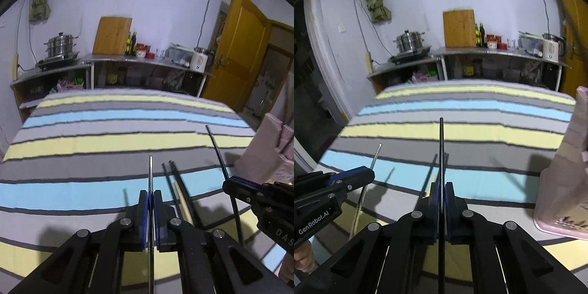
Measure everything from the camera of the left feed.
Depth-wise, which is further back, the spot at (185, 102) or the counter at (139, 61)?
the counter at (139, 61)

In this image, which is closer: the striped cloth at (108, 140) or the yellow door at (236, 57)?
the striped cloth

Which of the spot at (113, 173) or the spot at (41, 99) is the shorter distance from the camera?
the spot at (113, 173)

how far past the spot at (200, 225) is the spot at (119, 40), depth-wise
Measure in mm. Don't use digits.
eight hundred seventy millimetres

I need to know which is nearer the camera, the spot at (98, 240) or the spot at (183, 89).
the spot at (98, 240)

